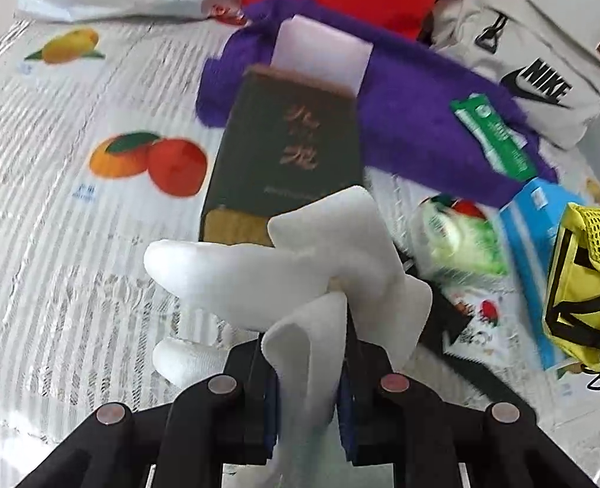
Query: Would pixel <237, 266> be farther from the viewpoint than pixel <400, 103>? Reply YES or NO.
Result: NO.
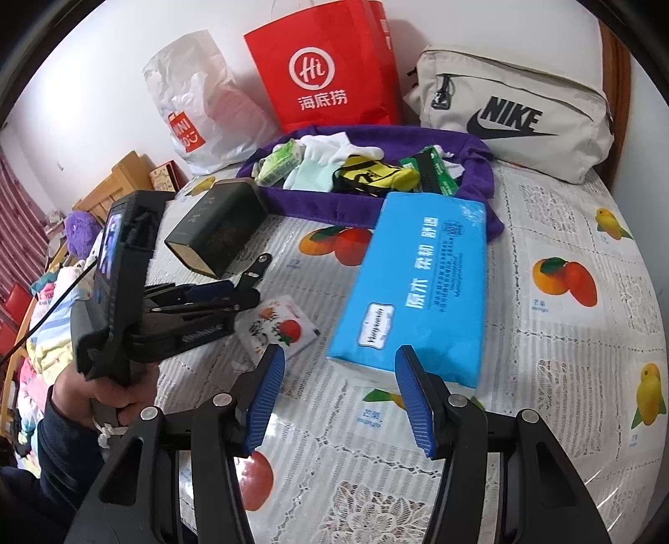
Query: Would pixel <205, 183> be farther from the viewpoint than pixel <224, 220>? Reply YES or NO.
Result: YES.
